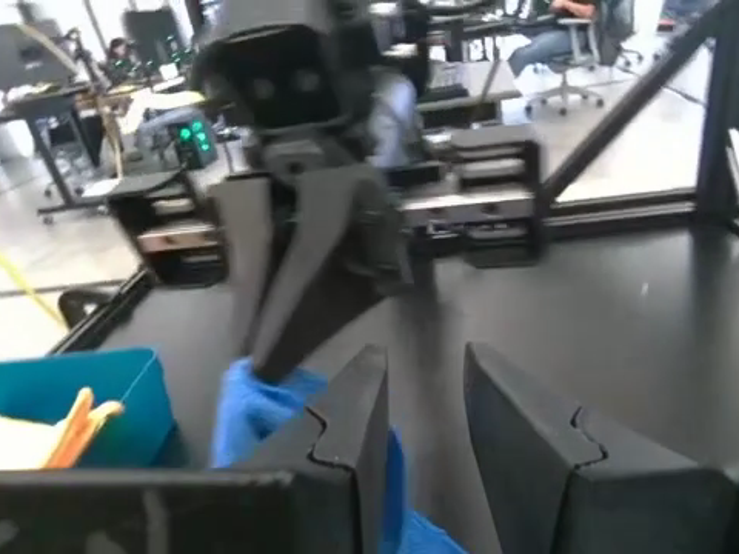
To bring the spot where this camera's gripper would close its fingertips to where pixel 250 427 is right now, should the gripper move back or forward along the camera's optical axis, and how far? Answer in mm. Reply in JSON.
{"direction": "forward", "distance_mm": 29}

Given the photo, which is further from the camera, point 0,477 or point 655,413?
point 655,413

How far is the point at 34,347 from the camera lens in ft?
8.253

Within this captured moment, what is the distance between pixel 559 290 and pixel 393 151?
1.093 feet

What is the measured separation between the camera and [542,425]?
6.7 cm

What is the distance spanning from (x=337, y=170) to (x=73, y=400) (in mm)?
387

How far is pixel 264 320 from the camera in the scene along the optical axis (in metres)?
0.156

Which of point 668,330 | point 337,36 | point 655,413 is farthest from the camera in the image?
point 668,330

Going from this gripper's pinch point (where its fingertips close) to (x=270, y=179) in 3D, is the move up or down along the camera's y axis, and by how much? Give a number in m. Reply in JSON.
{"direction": "up", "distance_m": 0.058}

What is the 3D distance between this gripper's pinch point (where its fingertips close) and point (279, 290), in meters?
0.069

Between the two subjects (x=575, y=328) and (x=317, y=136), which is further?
(x=575, y=328)

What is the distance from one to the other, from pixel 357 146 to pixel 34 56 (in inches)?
196.87

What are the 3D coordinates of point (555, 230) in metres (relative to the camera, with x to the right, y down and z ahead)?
(0.225, -0.057, 0.599)

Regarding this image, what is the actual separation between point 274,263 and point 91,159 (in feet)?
17.573

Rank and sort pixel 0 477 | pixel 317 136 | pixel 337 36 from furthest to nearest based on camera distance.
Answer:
pixel 317 136
pixel 337 36
pixel 0 477

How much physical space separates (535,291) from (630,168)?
2.710m

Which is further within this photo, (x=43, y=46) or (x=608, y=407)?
(x=43, y=46)

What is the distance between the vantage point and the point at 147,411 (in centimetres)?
38.6

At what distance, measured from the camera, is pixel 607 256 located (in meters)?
0.538

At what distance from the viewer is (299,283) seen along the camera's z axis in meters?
0.163

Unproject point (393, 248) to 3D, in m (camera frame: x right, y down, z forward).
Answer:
(0.009, -0.011, 0.187)

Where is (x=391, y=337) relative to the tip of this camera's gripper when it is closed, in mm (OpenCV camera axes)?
(9, 38, 369)

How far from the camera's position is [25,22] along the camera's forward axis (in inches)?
158.75

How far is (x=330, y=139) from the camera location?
20.4 centimetres

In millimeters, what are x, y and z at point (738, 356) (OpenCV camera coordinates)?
(282, 61, 371)

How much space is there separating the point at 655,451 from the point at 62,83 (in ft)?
16.932

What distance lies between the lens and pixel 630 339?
1.348ft
